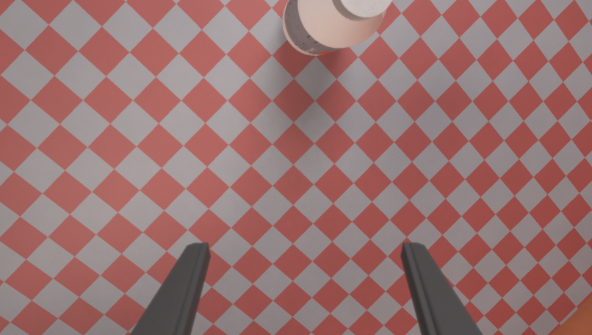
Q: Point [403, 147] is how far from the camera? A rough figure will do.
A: 35 cm
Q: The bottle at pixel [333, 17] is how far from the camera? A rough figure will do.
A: 22 cm
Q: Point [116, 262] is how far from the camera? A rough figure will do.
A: 33 cm
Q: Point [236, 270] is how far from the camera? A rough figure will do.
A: 35 cm
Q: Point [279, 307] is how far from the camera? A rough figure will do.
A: 36 cm
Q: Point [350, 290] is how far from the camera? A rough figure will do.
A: 37 cm
